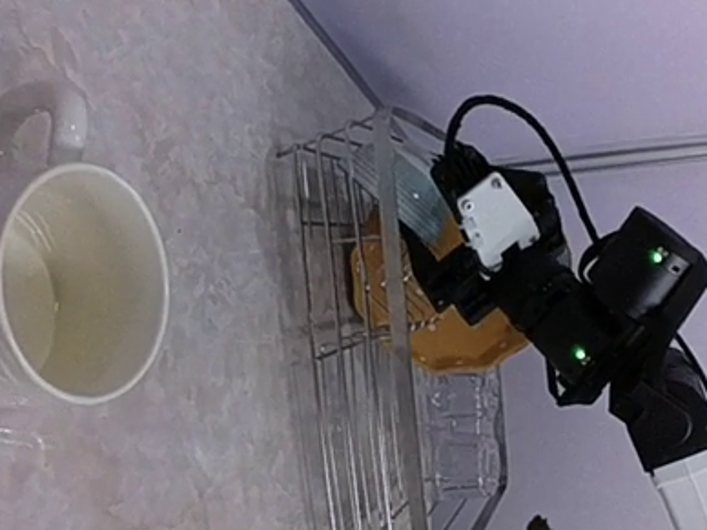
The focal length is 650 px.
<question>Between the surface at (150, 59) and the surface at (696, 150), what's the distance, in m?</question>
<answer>The distance of the surface at (150, 59) from the surface at (696, 150) is about 0.788m.</answer>
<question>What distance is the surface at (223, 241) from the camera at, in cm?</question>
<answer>From the viewpoint of this photo, the surface at (223, 241) is 45.1cm away.</answer>
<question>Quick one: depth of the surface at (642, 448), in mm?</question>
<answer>In this image, the depth of the surface at (642, 448) is roughly 397mm.</answer>
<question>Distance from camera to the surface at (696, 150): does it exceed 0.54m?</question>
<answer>yes</answer>
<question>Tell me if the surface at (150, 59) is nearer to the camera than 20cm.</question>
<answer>no</answer>
